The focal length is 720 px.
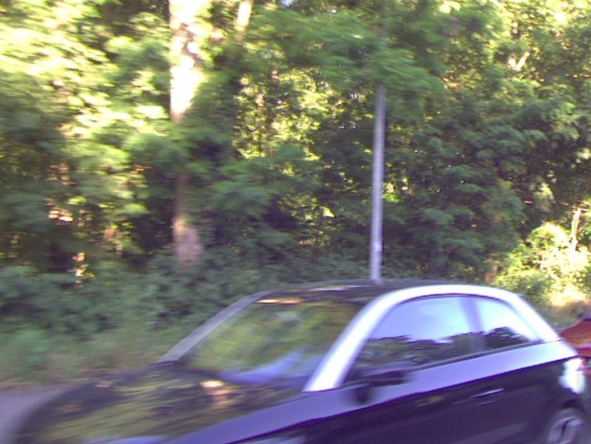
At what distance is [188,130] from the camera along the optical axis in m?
10.2

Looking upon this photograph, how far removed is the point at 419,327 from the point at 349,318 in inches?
30.1

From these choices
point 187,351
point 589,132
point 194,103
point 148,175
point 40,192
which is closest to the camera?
point 187,351

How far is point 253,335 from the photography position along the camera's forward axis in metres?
3.82

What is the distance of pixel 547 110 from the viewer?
14.8m

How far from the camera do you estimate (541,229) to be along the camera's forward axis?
19452 millimetres

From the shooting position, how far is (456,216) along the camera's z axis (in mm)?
17207

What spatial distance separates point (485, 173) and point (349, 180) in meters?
3.38

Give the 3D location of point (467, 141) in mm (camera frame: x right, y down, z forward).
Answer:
(3552, -1586, 14781)

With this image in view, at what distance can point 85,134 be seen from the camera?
10967 mm

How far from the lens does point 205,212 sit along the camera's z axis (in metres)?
10.7

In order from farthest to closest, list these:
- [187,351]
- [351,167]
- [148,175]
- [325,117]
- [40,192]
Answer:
[325,117]
[351,167]
[148,175]
[40,192]
[187,351]

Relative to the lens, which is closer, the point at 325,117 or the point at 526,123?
the point at 526,123

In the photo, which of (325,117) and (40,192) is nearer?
(40,192)

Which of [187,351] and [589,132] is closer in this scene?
[187,351]

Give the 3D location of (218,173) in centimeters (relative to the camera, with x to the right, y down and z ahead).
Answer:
(-115, -70, 1093)

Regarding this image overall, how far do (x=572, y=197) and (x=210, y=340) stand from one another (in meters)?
18.8

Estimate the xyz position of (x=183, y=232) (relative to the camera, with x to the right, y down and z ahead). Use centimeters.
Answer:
(-165, 16, 1073)

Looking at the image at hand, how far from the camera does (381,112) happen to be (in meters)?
13.9

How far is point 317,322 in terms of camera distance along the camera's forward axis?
3.80 metres

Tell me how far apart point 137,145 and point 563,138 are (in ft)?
37.5

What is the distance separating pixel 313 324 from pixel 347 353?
1.21 metres

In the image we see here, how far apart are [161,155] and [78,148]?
1748mm
